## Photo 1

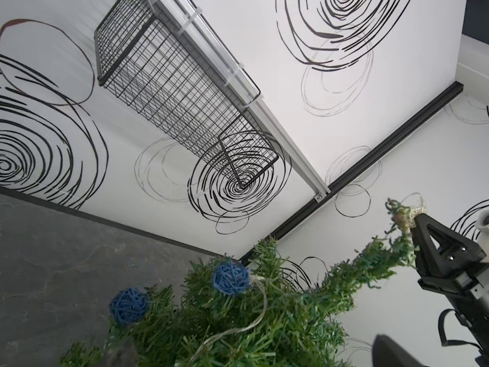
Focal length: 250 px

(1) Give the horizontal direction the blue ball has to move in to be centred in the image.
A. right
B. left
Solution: A
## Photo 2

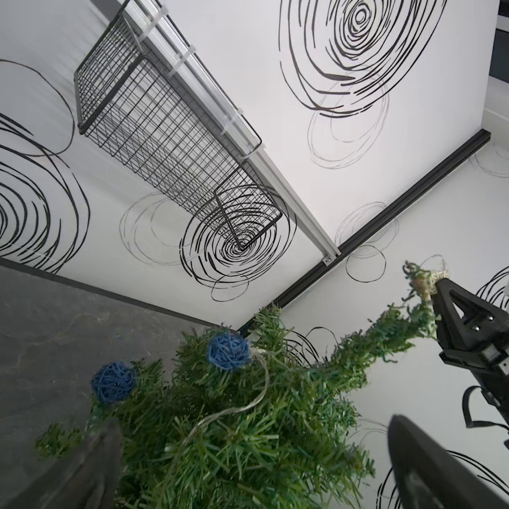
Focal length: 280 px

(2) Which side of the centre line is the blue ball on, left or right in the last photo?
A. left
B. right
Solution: A
